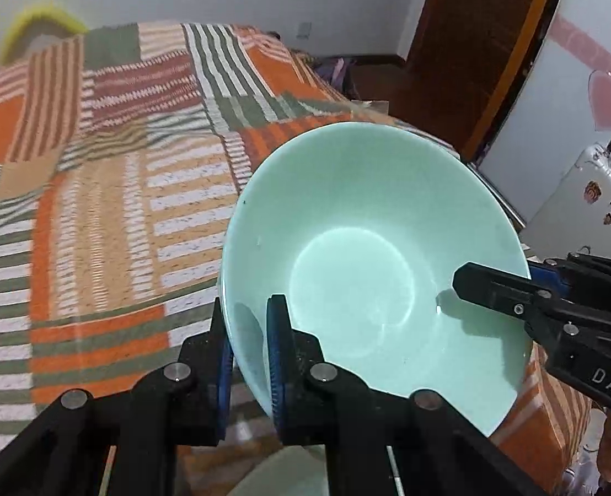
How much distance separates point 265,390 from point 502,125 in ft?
4.643

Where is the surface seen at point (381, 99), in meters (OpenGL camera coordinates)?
(0.451, 0.815, -1.740)

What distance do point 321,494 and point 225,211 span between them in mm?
228

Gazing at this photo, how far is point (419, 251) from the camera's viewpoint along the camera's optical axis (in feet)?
0.581

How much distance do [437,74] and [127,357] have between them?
2.231 m

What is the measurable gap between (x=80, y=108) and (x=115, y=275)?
0.373m

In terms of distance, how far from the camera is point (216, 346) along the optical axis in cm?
9.0

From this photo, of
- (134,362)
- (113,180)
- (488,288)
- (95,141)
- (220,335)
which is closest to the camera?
(220,335)

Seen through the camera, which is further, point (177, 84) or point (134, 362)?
point (177, 84)

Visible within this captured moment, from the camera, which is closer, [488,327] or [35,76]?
[488,327]

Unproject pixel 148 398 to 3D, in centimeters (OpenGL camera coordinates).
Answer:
(-3.4, -3.5, -6.5)

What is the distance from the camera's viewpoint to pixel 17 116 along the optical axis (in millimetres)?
386

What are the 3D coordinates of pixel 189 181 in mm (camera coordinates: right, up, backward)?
(-103, 59, -285)

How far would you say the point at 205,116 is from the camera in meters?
0.389

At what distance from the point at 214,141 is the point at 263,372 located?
0.263 meters

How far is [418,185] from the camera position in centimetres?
16.4

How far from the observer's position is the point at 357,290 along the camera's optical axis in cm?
16.5

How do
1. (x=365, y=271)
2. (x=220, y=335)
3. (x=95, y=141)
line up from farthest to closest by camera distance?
(x=95, y=141), (x=365, y=271), (x=220, y=335)

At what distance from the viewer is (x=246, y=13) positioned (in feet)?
4.170

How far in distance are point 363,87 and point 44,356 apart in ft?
6.388

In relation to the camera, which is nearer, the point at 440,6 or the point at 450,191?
the point at 450,191

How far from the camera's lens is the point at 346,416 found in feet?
0.220

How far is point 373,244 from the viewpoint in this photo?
0.573 ft
